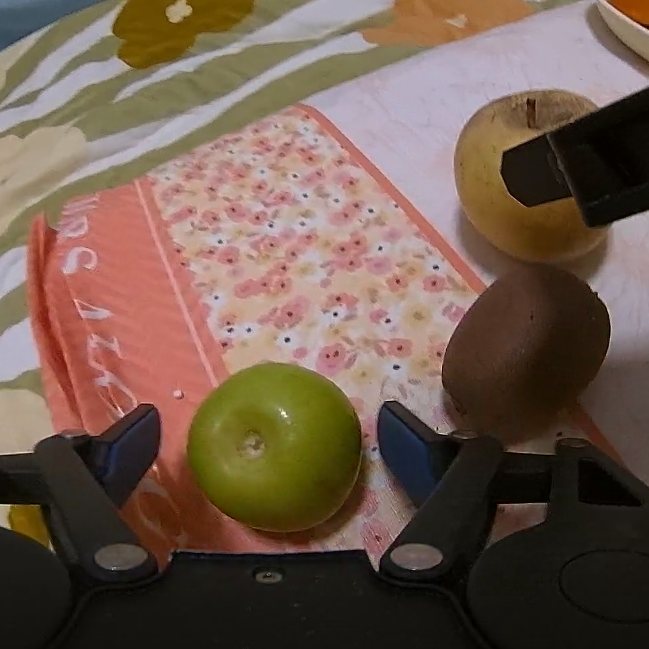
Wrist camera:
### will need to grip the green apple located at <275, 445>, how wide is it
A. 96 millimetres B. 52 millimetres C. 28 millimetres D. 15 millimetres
B

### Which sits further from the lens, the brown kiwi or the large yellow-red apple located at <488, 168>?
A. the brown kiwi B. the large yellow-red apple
B

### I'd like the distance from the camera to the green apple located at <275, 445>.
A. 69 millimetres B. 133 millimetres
B

